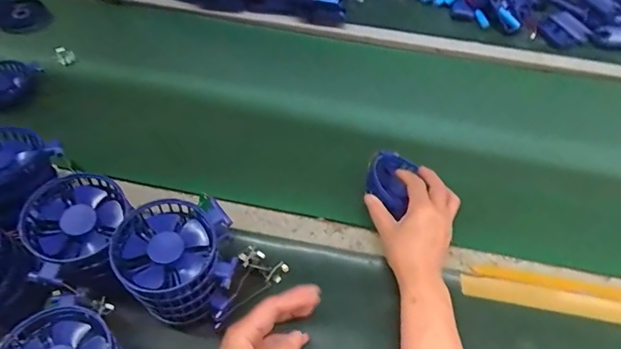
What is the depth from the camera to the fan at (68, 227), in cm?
41.6
